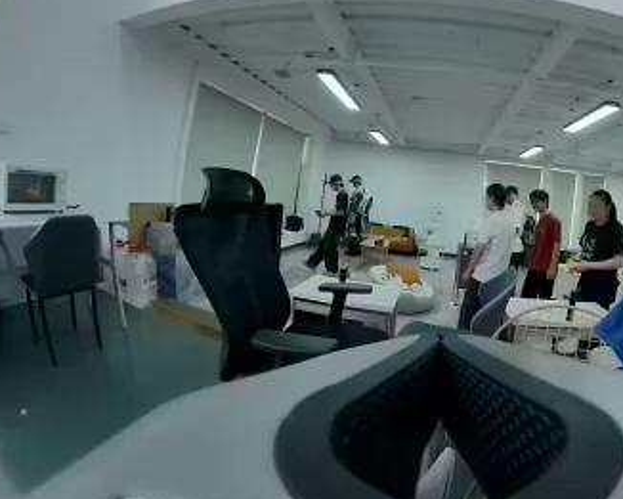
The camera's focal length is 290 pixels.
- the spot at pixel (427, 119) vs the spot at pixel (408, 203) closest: spot at pixel (427, 119)
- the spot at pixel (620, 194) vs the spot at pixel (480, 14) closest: spot at pixel (480, 14)
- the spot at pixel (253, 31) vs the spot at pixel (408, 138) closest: spot at pixel (253, 31)
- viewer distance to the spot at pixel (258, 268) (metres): 1.24
